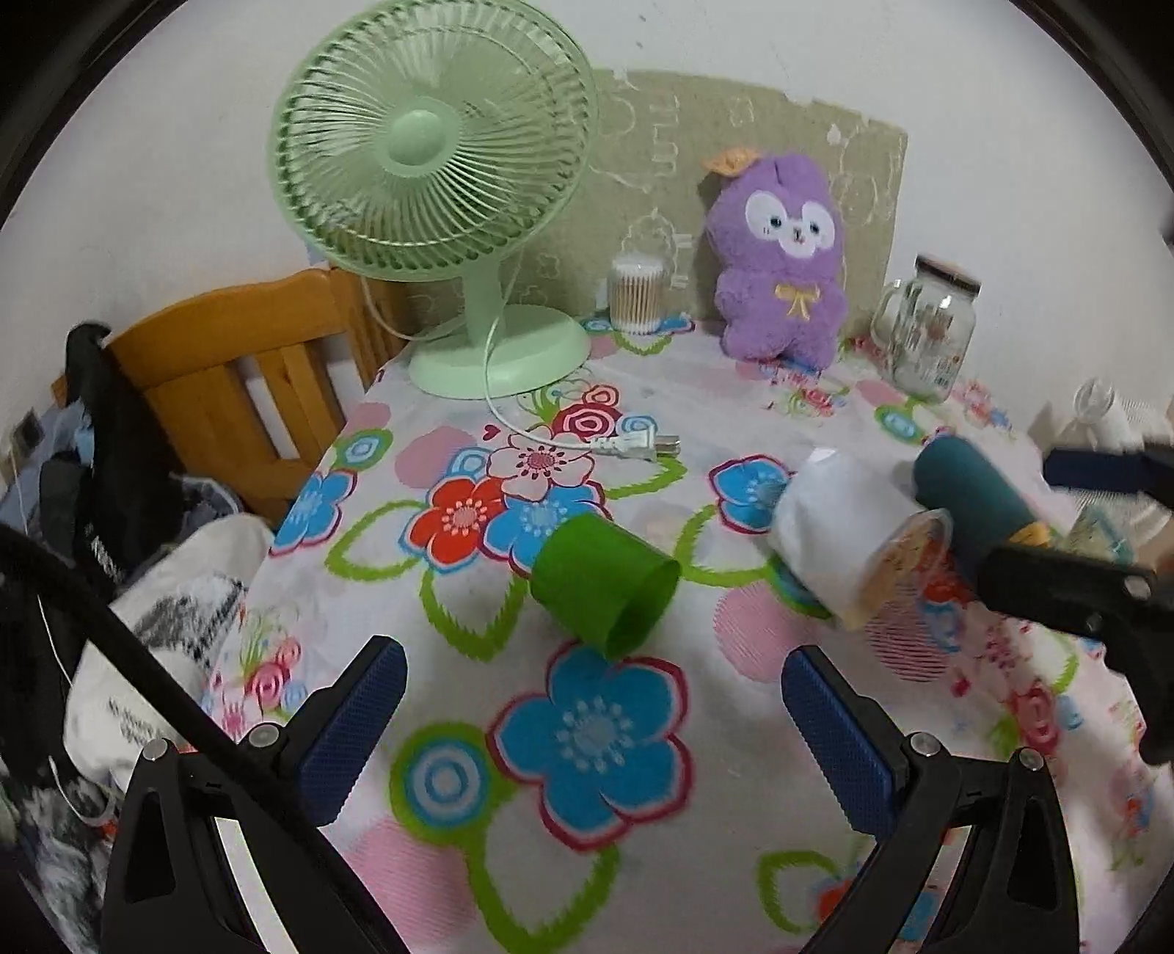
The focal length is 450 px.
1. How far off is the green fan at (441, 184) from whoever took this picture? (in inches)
8.0
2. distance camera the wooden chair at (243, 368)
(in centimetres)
48.5
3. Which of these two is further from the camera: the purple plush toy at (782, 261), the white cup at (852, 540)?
purple plush toy
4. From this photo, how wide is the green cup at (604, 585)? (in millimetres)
49
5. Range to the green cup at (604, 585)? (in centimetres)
17.4
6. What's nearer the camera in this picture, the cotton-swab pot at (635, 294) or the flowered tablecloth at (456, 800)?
flowered tablecloth
